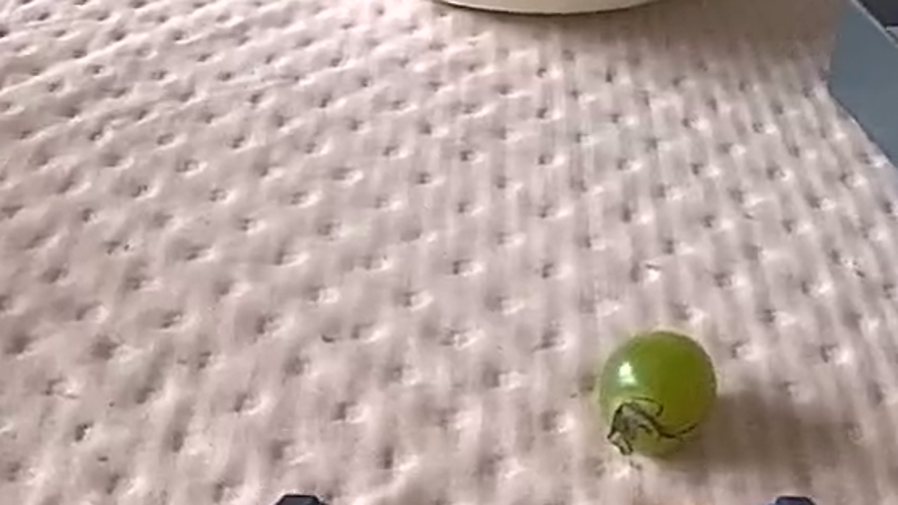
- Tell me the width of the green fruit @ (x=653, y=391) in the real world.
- approximately 2.8 cm
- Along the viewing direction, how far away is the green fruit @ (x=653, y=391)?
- approximately 27.5 cm
